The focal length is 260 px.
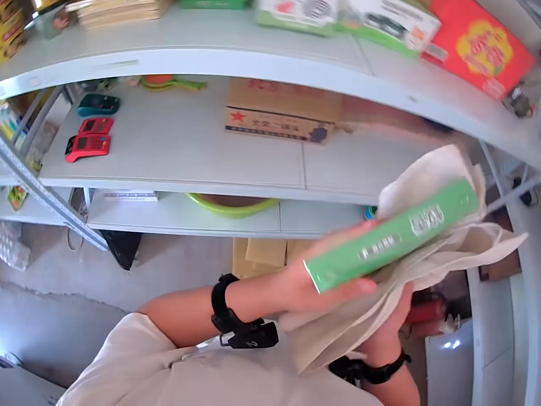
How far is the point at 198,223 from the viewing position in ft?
3.573

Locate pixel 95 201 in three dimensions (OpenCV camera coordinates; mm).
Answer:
(-804, -15, 981)

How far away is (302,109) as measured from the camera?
686mm

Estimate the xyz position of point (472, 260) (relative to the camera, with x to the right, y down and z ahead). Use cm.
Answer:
(18.5, 5.1, 17.7)

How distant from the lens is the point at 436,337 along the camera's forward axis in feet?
4.242

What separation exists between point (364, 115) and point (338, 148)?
19.6 centimetres

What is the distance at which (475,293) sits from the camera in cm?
99.4

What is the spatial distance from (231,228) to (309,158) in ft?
1.706

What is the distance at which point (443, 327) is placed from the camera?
119.8cm

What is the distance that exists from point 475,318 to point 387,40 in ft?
4.654

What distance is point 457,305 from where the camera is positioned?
1437 mm

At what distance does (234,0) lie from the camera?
386mm

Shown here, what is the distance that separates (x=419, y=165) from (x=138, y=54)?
45.0 centimetres

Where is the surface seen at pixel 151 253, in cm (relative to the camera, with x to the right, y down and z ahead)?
(-69.5, 28.6, 135.9)

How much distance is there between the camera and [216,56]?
33.9 cm

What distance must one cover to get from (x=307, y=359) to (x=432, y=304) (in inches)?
58.20

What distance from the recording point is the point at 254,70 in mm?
344
